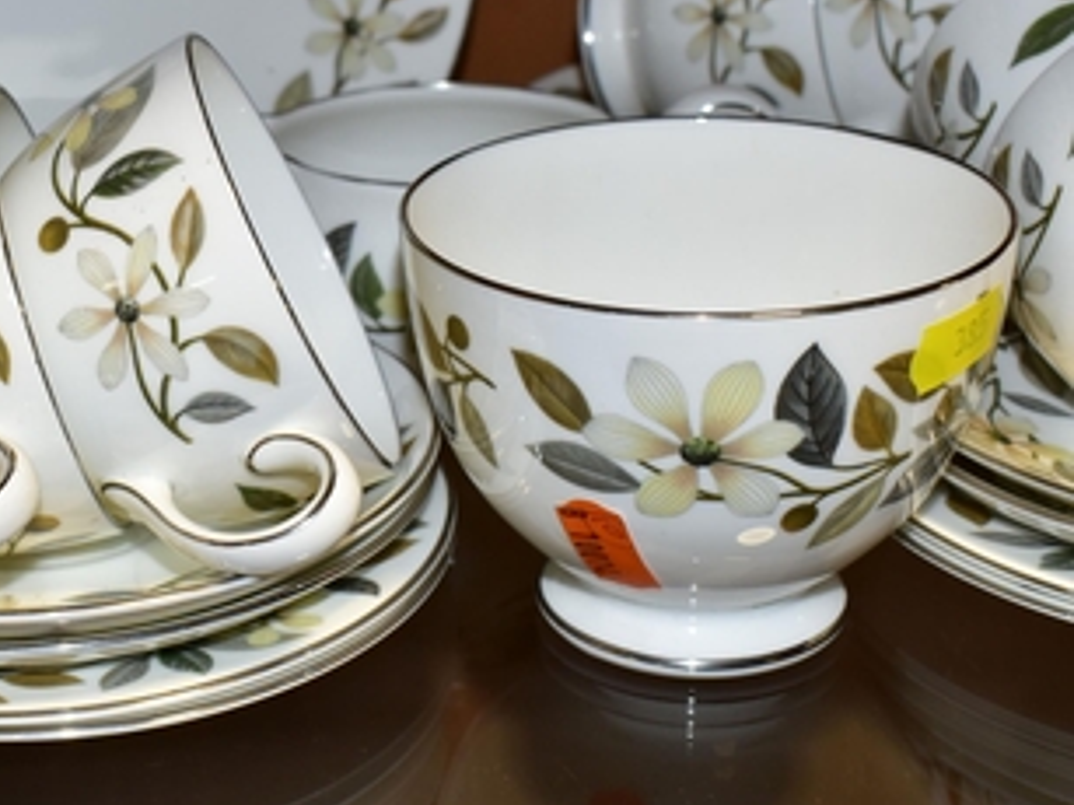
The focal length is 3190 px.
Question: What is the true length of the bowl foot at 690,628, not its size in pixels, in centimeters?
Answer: 5.5

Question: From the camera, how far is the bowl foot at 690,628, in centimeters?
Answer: 60.9

